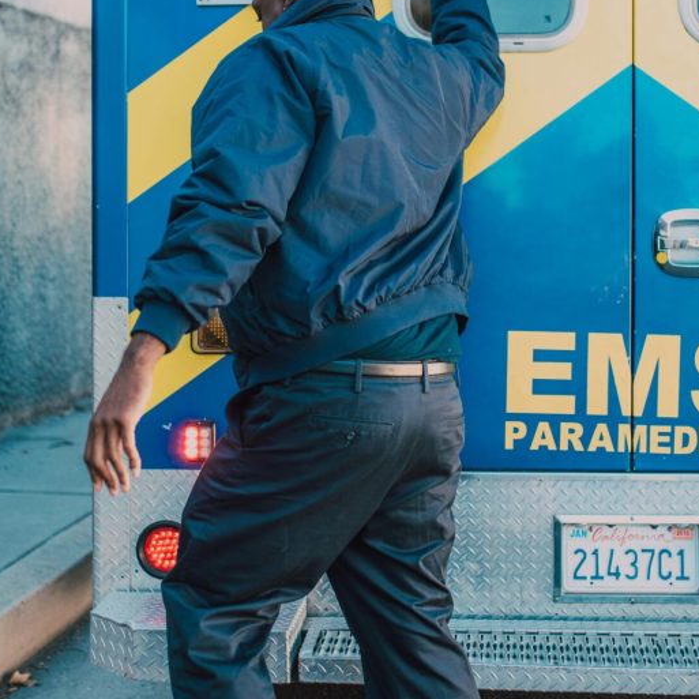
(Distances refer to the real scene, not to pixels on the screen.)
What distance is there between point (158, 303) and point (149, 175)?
965 mm

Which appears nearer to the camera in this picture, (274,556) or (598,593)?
(274,556)

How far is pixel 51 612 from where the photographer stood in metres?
4.99

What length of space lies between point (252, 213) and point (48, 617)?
2.76 meters

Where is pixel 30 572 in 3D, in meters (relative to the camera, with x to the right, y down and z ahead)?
(-1.14, 0.80, 5.03)

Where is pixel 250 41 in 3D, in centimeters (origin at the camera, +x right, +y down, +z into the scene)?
(-21, -63, 281)

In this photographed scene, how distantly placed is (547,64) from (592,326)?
66 centimetres

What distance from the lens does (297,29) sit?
2.85 metres

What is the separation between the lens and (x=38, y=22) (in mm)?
7970

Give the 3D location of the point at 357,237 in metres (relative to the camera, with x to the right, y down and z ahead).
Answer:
(0.02, -0.23, 2.79)

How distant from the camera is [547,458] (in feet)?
11.3

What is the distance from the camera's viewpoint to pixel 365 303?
2.80 metres

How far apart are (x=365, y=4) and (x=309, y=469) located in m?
1.03

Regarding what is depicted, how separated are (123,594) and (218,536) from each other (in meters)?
0.78

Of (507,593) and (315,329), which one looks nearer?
(315,329)

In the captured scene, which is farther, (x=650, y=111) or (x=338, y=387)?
(x=650, y=111)

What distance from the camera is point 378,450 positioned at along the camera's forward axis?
2.82 meters

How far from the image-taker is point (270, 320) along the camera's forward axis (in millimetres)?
2824

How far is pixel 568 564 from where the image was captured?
3.44 meters

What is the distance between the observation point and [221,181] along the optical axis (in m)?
2.65

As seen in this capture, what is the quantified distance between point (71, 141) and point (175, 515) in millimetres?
5500
